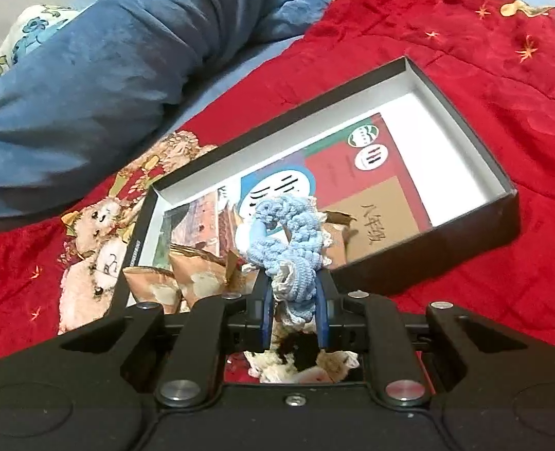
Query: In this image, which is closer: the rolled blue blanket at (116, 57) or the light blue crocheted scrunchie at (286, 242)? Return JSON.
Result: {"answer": "light blue crocheted scrunchie"}
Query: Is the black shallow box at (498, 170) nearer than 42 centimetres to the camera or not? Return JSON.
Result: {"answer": true}
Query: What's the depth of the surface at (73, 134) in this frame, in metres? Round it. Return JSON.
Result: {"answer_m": 0.58}
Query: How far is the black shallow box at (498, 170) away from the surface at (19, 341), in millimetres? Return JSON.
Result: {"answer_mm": 551}
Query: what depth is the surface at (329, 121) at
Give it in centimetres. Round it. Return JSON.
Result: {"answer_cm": 37}
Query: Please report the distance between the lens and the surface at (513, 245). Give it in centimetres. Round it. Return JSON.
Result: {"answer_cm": 19}
